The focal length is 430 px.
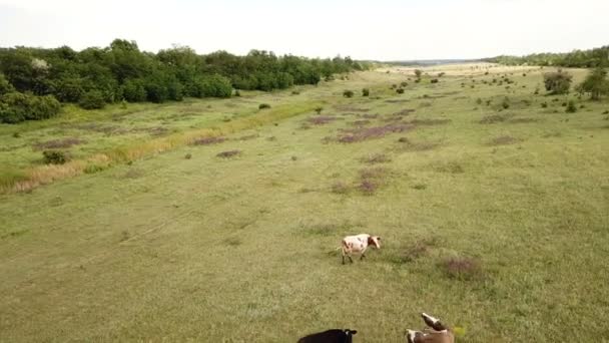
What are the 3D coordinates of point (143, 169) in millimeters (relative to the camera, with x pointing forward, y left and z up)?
(35938, 13580, 127)

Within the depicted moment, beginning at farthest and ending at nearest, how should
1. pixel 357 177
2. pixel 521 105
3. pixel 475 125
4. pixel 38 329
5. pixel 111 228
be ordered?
1. pixel 521 105
2. pixel 475 125
3. pixel 357 177
4. pixel 111 228
5. pixel 38 329

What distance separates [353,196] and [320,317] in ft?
41.5

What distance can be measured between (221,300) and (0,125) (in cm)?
5302

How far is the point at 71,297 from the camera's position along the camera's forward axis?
53.5 ft

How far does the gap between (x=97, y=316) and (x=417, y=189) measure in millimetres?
17917

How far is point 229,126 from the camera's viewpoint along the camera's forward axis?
5444cm

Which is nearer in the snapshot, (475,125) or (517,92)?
(475,125)

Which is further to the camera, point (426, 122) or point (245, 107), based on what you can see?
point (245, 107)

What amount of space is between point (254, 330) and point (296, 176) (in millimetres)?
19000

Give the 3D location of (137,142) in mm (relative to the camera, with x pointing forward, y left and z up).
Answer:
(44469, 17432, 2984)

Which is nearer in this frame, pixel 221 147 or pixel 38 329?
pixel 38 329

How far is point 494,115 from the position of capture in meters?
48.1

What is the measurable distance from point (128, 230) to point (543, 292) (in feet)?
64.8

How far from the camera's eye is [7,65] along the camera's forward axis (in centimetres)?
6925

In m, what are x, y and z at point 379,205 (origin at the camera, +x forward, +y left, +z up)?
(23.20, -4.07, -1.83)

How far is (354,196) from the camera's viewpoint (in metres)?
25.3

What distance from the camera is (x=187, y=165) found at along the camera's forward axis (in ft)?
120

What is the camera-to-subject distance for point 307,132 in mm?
49625

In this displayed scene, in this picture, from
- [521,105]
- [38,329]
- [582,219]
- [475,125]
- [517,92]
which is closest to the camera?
[38,329]

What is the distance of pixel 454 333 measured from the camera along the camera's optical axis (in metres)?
11.6

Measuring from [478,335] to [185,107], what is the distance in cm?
6929

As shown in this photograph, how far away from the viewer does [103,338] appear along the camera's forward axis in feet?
43.4
